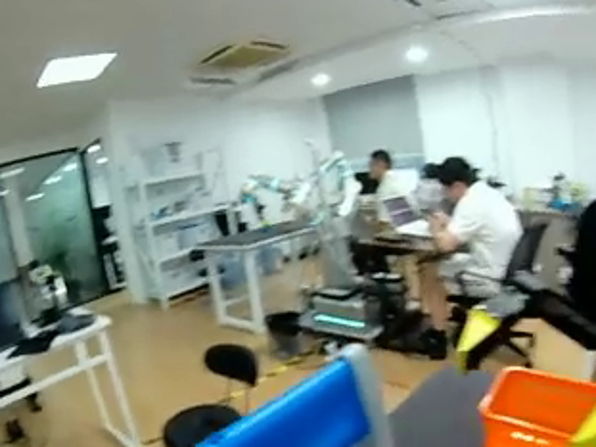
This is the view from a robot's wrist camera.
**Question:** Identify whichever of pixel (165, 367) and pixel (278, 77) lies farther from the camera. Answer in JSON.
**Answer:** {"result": "pixel (278, 77)"}

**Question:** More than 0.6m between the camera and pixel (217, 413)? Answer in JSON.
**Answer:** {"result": true}

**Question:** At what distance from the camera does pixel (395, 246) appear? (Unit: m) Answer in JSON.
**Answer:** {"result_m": 2.33}

